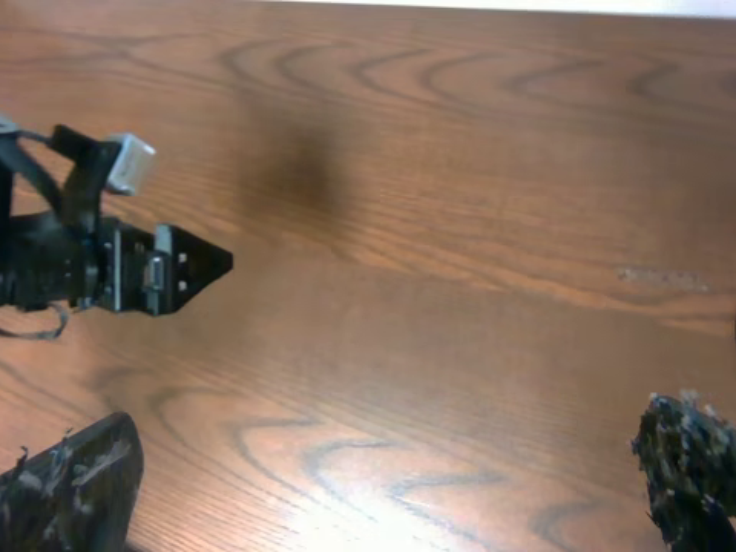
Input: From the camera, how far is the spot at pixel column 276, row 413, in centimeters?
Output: 55.7cm
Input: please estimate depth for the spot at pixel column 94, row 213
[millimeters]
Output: 358mm
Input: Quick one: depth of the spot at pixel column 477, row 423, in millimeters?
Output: 499mm
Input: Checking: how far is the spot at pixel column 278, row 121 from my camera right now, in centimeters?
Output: 65.3cm
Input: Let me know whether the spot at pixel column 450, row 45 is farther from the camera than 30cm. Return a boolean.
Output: True
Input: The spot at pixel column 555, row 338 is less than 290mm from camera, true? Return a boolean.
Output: False
